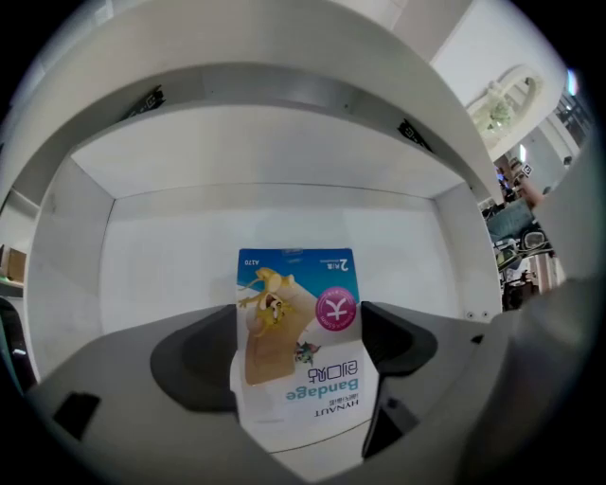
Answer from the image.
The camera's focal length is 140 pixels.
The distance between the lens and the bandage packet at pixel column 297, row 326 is 7.2cm.
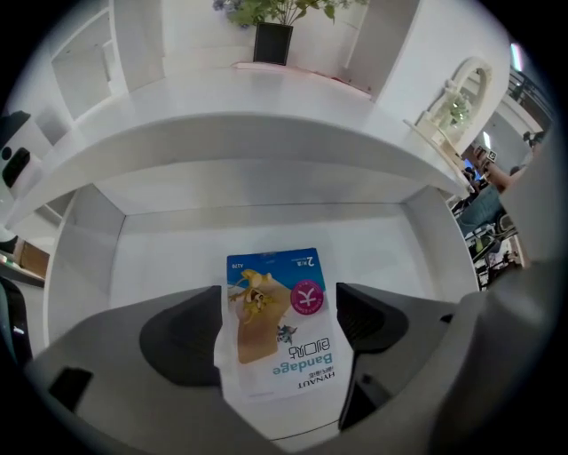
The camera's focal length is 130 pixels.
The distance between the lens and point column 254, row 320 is 9.3cm.
